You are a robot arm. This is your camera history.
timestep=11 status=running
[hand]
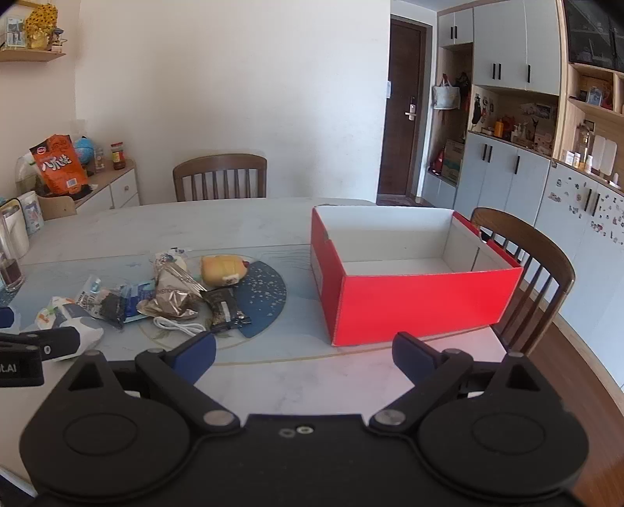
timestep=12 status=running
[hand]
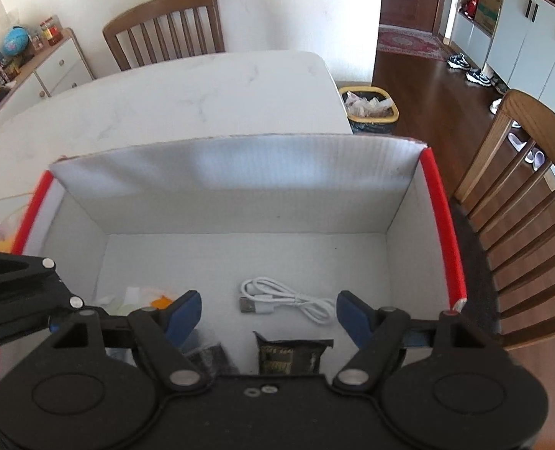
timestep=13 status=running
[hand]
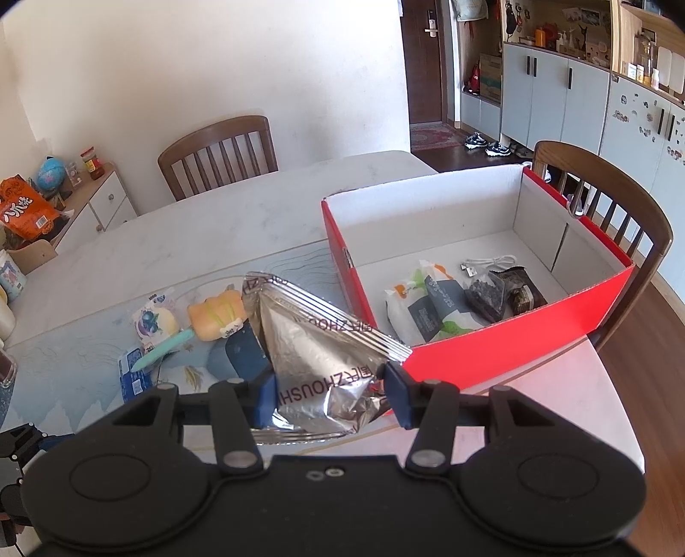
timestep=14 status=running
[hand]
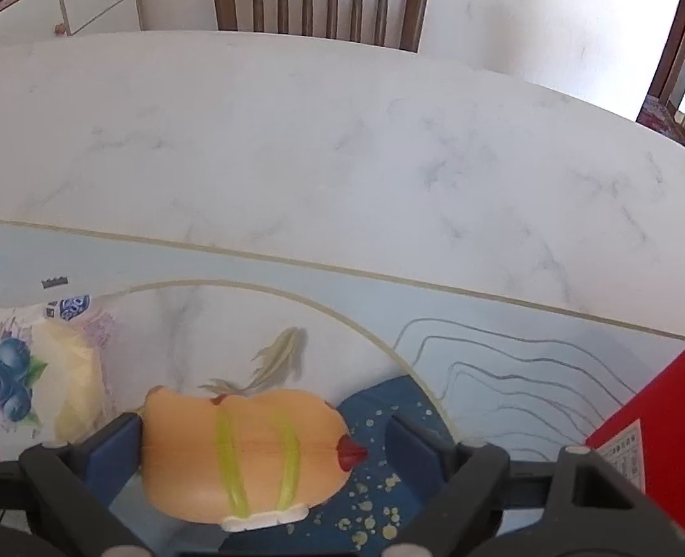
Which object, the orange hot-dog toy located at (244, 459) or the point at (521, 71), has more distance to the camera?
Looks like the point at (521, 71).
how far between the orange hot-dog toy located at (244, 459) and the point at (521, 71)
Around 1.14 m, point to point.
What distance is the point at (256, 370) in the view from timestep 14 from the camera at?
Somewhere near 0.20 m.
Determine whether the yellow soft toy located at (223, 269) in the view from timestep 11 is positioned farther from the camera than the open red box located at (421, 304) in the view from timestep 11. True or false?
True.
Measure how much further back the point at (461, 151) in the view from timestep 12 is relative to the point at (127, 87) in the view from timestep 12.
Depth difference is 0.89 m.
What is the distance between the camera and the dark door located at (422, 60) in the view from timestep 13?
2.33 m, roughly.
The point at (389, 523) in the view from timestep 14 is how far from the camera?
0.17 m.
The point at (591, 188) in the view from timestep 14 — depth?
Estimated at 0.32 m.
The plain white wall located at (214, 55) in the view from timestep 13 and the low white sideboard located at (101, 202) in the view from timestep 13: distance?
Roughly 0.68 m in a straight line.
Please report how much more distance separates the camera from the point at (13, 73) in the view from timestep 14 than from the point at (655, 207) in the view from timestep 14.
Estimated 0.07 m.
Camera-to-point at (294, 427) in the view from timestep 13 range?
0.13 m from the camera.
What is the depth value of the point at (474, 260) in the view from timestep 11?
Roughly 0.44 m from the viewpoint.
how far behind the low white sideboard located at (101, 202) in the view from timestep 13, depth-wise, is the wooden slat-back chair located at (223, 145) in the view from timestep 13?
Around 0.20 m, I think.
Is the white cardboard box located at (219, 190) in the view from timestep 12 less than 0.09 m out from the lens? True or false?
False.
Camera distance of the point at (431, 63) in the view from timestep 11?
It's 2.30 m away.
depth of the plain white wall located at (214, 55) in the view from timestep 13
Estimated at 0.88 m.
